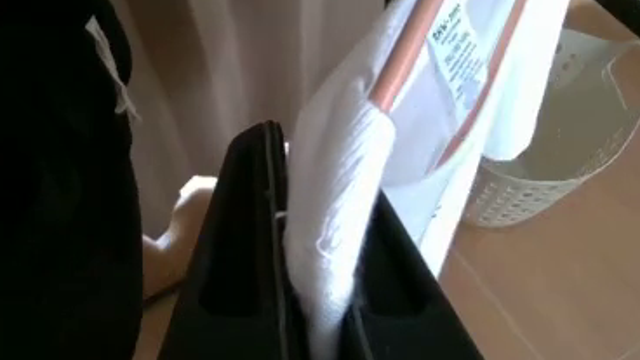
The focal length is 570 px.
- Where along the depth axis is the point at <148, 239>, counting from the camera? Report lengths in centimetres.
- about 134.3 centimetres
- Where along the depth axis is the point at <607, 319>, counting from the camera? Report lengths in centimetres.
- about 131.1 centimetres
- Where along the depth axis is the point at <146, 23>, counting from the camera? Report lengths in centimetres.
- about 83.7 centimetres
- Where along the depth axis is the point at <626, 256>, counting from the camera? Report lengths in centimetres.
- about 138.2 centimetres
- Where along the depth axis is the point at <98, 352>, counting from the camera? Report lengths in centimetres.
- about 48.9 centimetres
